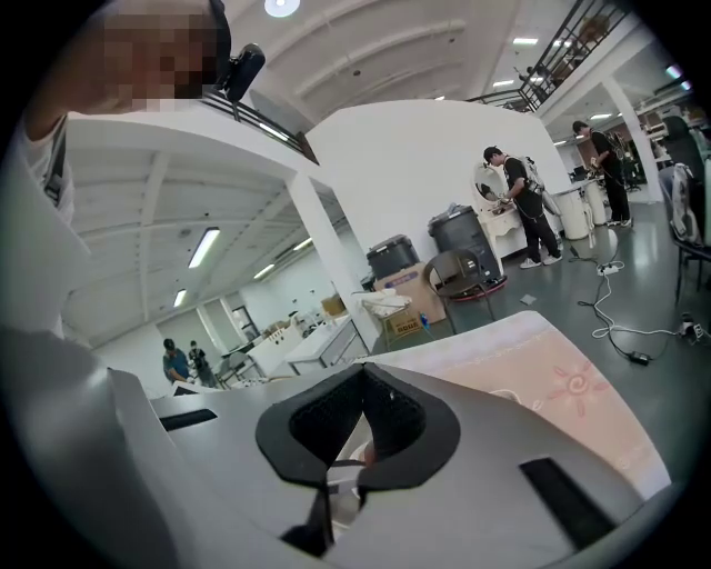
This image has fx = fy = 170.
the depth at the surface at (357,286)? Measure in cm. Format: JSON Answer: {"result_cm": 202.6}
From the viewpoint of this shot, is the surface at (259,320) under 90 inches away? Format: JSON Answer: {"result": false}
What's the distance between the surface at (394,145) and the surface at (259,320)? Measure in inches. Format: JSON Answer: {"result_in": 246.7}
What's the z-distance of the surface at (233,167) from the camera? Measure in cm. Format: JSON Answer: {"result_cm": 137.4}
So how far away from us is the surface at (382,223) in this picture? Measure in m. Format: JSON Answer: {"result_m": 2.527}
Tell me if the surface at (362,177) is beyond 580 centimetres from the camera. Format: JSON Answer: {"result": false}
